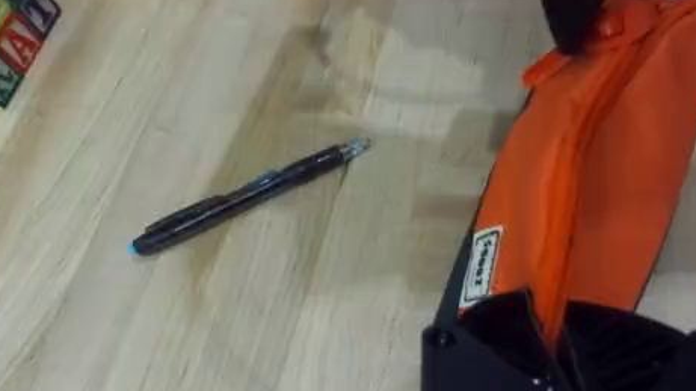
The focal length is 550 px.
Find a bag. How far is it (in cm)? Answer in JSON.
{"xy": [621, 174], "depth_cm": 21.5}
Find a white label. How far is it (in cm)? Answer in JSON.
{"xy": [480, 267], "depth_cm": 22.3}
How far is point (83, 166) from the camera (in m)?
0.342
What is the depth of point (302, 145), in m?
0.333
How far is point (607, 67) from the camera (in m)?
0.211
